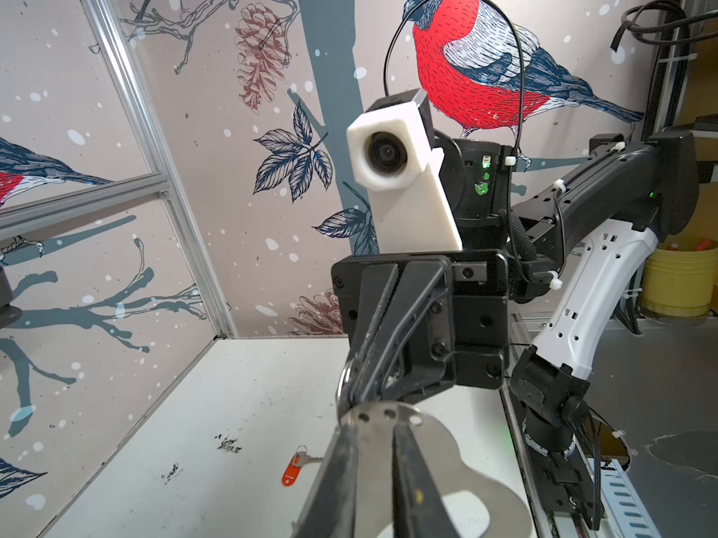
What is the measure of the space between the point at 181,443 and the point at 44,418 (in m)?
0.213

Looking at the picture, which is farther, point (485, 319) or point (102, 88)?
point (102, 88)

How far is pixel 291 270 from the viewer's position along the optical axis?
31.21 inches

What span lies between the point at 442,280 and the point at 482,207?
0.107m

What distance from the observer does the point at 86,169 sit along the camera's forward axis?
23.72 inches

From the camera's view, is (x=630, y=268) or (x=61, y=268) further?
(x=61, y=268)

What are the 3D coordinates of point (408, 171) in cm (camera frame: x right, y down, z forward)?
(2.4, -4.3, 14.1)

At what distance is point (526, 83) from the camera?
0.521 meters

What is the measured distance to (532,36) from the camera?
0.491 meters

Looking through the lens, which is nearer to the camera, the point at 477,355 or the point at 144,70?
the point at 477,355

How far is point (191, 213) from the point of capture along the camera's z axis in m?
0.783

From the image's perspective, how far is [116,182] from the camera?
2.046 feet

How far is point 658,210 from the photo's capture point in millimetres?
332

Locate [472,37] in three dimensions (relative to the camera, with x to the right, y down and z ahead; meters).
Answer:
(0.196, -0.370, 0.501)

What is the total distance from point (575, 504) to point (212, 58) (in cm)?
90.7

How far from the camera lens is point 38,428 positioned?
1.728 ft

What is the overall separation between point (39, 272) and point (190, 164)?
1.098 ft

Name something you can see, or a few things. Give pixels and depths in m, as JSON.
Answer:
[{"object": "red-orange tag", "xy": [294, 470], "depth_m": 0.502}]
